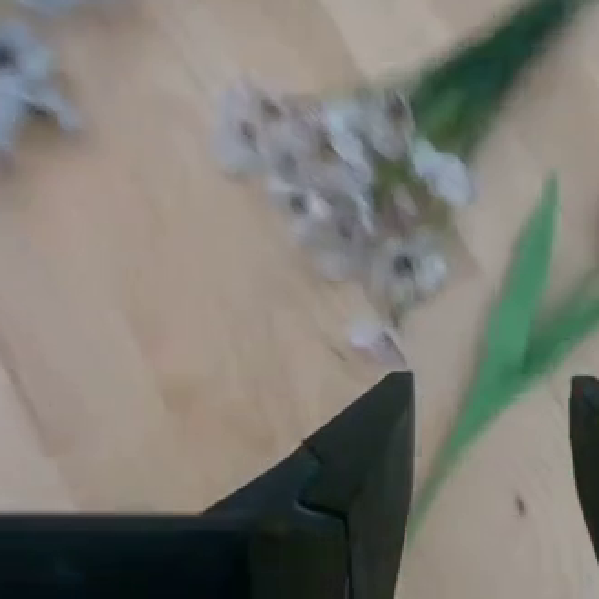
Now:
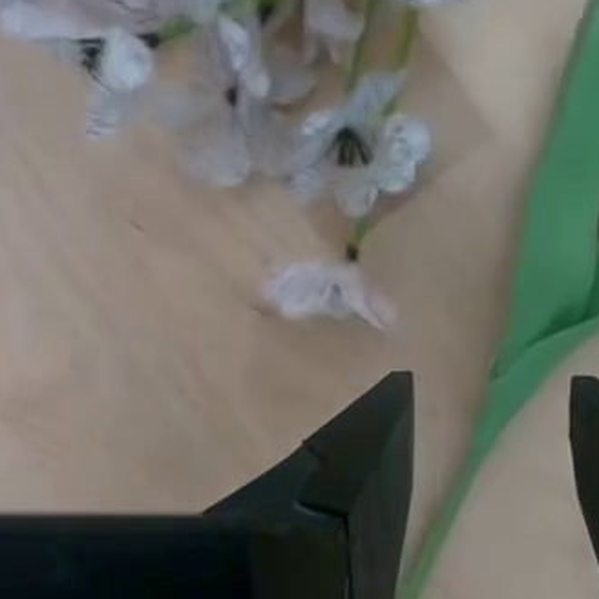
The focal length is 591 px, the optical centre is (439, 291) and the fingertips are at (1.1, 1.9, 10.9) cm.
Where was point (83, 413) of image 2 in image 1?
[215, 403]
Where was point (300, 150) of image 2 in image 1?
[375, 265]
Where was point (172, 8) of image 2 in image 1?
[338, 188]
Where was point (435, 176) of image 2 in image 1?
[446, 290]
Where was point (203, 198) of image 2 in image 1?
[317, 285]
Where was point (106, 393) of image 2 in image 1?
[232, 391]
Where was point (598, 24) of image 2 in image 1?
[537, 224]
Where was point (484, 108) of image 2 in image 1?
[477, 258]
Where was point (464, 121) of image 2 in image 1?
[466, 263]
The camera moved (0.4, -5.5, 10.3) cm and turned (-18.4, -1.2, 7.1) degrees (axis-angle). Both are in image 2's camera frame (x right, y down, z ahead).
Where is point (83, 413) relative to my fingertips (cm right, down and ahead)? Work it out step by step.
Match in image 1: (215, 403)
Lens distortion: small
With the camera's turn undone = (215, 403) rotated by (18.4, 1.2, -7.1) degrees = (236, 237)
Shift in y = 237 − 413 = -176 px
Pixels from centre = 237 − 291 = -54 px
Depth = (focal length × move down − pixels from centre × move ahead) ÷ shift = (591 × (-5.5) − (-54) × 10.3) ÷ (-176) = (-3250.5 − (-556.2)) ÷ (-176) = -2694.3 ÷ (-176) = 15.3 cm
Right of the camera = (x − centre x) × depth ÷ focal length = (83 − 439) × 15.3 ÷ 591 = -9.2 cm
Down from the camera = (y − centre y) × depth ÷ focal length = (413 − 291) × 15.3 ÷ 591 = 3.2 cm
Offset = (right, down, depth) − fingertips = (-9.2, 3.2, 15.3) − (1.1, 1.9, 10.9) = (-10.3, 1.3, 4.4) cm
Is that point where the fingertips would close? no
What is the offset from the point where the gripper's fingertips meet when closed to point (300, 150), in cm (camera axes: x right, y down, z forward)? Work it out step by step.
Match in image 1: (375, 265)
Lens distortion: small
With the camera's turn undone = (375, 265) rotated by (18.4, 1.2, -7.1) degrees = (368, 74)
Shift in y = 74 − 150 = -76 px
Pixels from centre = 74 − 291 = -217 px
Depth = (focal length × move down − pixels from centre × move ahead) ÷ shift = (591 × (-5.5) − (-217) × 10.3) ÷ (-76) = (-3250.5 − (-2235.1)) ÷ (-76) = -1015.4 ÷ (-76) = 13.4 cm
Right of the camera = (x − centre x) × depth ÷ focal length = (300 − 439) × 13.4 ÷ 591 = -3.2 cm
Down from the camera = (y − centre y) × depth ÷ focal length = (150 − 291) × 13.4 ÷ 591 = -3.2 cm
Offset = (right, down, depth) − fingertips = (-3.2, -3.2, 13.4) − (1.1, 1.9, 10.9) = (-4.3, -5.1, 2.5) cm
Is that point where the fingertips would close? no
